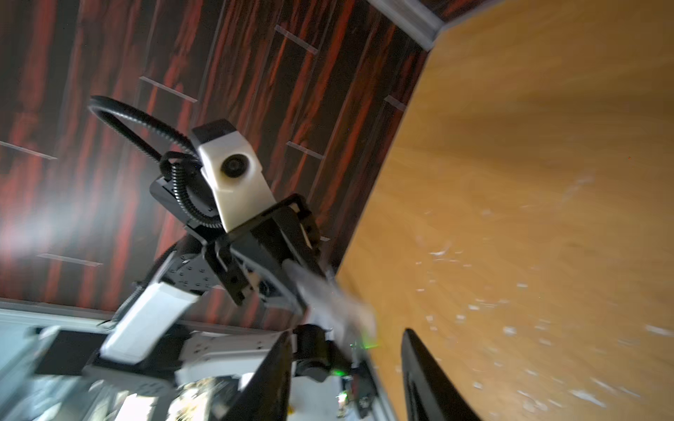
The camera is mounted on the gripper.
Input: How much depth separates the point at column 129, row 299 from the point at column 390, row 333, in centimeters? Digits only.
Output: 10.5
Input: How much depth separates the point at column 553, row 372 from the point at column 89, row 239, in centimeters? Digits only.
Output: 38.9
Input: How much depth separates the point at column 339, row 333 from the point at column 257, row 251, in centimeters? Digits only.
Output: 4.7
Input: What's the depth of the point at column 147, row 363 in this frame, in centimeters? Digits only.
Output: 36.8
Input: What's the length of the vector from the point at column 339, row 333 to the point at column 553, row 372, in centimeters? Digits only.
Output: 25.5
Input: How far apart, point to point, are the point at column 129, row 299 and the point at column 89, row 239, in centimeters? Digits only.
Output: 44.5
